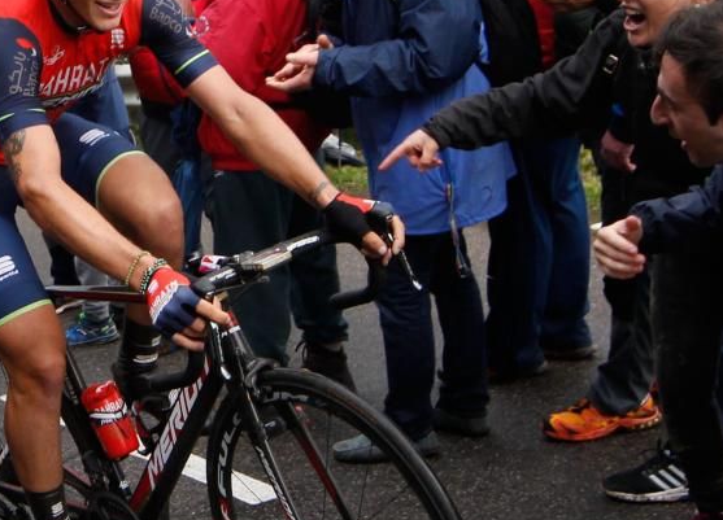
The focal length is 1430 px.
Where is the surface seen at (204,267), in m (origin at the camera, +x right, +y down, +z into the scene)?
(-0.38, 0.02, 3.40)

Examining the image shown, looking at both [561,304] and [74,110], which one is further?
[561,304]

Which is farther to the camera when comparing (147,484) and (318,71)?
(318,71)

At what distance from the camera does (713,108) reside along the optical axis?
3.20 metres

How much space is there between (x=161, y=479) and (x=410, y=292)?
4.73ft

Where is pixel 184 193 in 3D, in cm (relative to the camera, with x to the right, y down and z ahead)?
(-75, -28, 601)

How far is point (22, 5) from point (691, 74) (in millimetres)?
1760

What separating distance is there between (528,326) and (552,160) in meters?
0.68

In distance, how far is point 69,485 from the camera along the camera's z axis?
13.4 ft

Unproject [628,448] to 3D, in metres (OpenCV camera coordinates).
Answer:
(0.94, 0.66, 5.05)

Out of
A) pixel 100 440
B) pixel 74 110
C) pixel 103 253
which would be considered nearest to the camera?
pixel 103 253

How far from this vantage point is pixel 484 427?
523 centimetres

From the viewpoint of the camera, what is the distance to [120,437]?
3954 millimetres

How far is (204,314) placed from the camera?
3.07m

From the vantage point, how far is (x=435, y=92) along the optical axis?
488 centimetres

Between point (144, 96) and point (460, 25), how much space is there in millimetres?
1760

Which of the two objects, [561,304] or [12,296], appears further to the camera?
[561,304]

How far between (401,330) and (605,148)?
961mm

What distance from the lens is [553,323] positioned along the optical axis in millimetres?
5902

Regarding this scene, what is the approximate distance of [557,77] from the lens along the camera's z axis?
4420 millimetres

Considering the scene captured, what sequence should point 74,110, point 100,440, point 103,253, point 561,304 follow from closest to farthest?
point 103,253 → point 100,440 → point 74,110 → point 561,304

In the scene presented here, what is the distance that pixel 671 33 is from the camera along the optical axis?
3.26 meters

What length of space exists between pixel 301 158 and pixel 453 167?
113 centimetres
